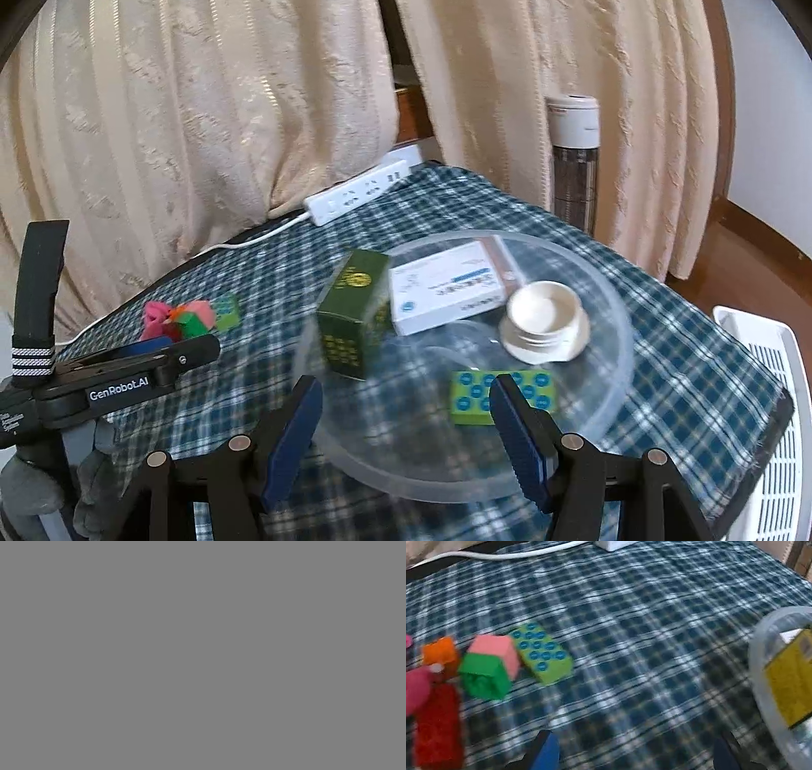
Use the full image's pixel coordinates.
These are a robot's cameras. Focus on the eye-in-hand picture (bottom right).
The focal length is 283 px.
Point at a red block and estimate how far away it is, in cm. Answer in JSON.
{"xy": [438, 729], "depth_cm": 15.3}
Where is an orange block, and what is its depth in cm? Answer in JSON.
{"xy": [439, 654], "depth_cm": 19.5}
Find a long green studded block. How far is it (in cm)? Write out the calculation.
Position in the image: (541, 651)
Endpoints: (524, 666), (556, 641)
Size in pixels = sqrt((556 - 524)**2 + (666 - 641)**2) = 41 px
Real size ~ 3.2 cm
Depth = focal length * real size / size in pixels = 283 * 3.2 / 41 = 22.1 cm
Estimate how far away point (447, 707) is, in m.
0.165
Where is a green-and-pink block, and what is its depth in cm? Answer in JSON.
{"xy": [488, 669], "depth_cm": 17.7}
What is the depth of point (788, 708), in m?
0.174
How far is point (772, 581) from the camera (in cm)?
34.2
